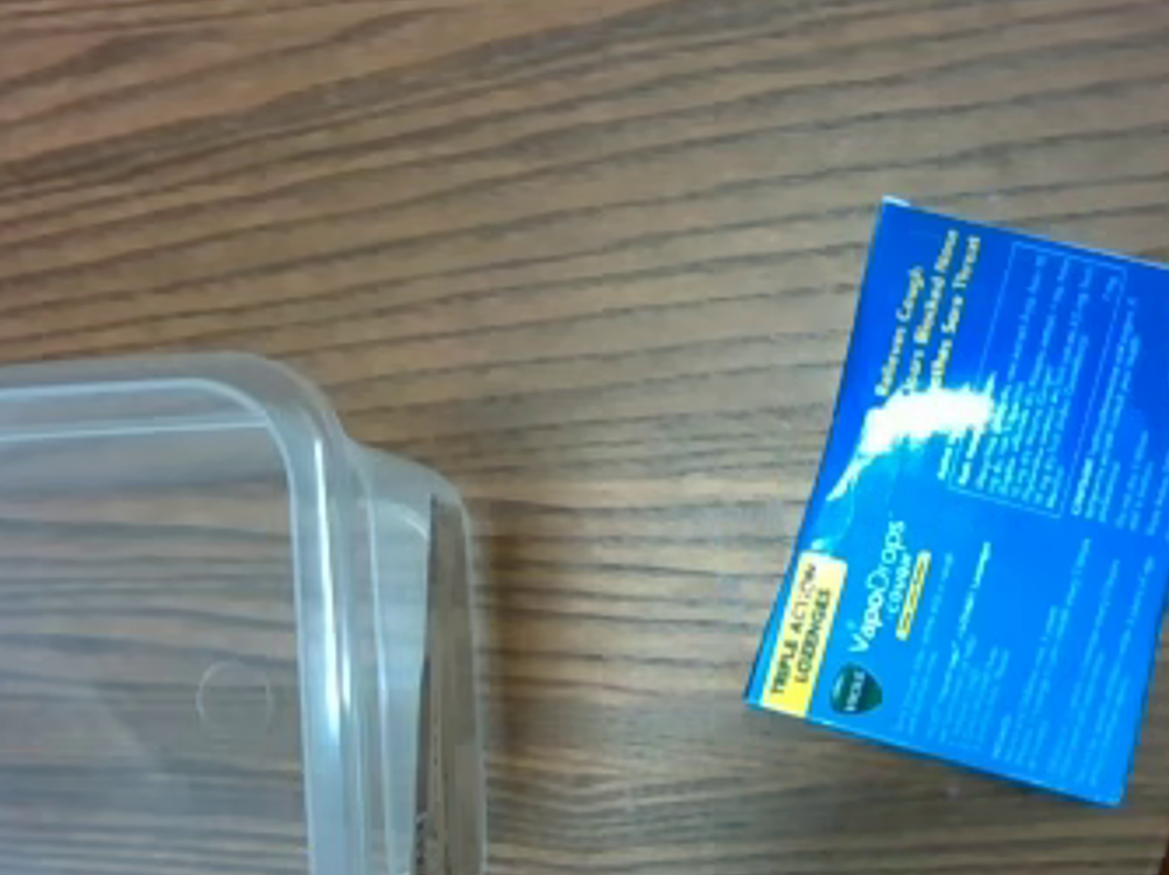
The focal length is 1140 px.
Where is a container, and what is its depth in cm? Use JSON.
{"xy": [40, 610], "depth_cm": 30.2}
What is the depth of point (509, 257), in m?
0.28
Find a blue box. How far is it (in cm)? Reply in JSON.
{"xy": [1044, 358], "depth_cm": 23.5}
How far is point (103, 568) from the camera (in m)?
0.30
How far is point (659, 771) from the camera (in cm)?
27.9
